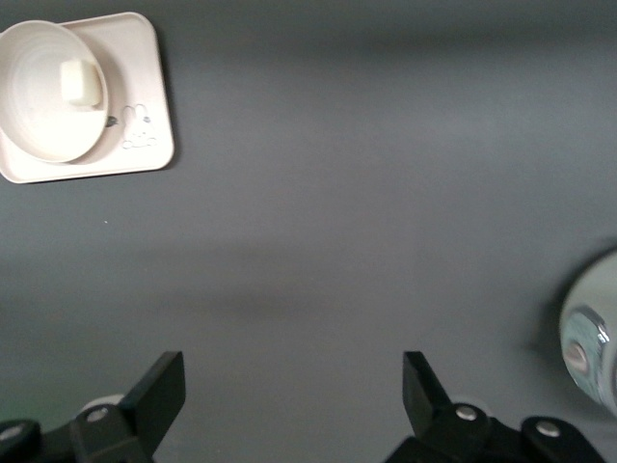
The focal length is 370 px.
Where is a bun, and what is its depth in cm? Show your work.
Pixel: (80, 80)
Edge pixels: (80, 60), (80, 106)
Size in the image = 106 - 60 = 46 px
Physical size ≈ 6.6 cm
Distance = focal length · physical size / size in the image = 370 · 6.6 / 46 = 53.1 cm
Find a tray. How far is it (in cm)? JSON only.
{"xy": [146, 96], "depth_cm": 55.5}
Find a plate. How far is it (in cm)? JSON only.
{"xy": [33, 107], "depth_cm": 58.3}
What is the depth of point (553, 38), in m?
0.474
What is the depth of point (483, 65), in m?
0.490
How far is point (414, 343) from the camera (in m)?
0.586
